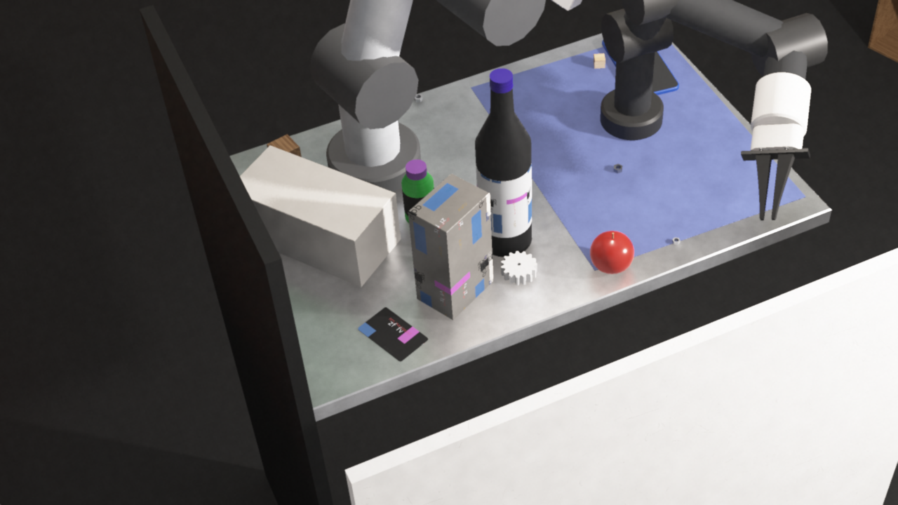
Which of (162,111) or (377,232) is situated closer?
(377,232)

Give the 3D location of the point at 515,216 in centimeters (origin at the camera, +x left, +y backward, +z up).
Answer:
(-9.3, -182.9, 5.0)

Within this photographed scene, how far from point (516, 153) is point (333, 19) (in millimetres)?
2080

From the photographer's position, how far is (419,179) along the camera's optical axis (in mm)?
1879

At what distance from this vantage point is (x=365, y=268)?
1848 mm

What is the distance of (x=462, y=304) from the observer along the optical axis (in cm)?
180.9

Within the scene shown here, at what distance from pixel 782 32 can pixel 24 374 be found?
1.842 m

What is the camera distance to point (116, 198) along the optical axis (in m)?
3.260

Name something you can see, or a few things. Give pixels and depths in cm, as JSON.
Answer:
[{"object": "gear", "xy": [518, 268], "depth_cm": 184.7}, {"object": "card", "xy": [393, 334], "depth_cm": 179.7}]

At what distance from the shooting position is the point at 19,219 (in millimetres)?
3226

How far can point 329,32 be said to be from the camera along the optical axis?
74.52 inches

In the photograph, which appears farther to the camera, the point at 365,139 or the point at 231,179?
the point at 365,139

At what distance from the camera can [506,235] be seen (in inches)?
72.91

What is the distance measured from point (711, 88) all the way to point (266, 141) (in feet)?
5.068

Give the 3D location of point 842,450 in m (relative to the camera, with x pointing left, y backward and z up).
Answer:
(-0.566, -1.899, -0.285)

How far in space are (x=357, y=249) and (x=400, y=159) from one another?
23.0cm

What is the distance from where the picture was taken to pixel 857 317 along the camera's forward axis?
1.658m

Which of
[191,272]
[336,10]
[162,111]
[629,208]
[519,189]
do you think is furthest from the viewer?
[336,10]
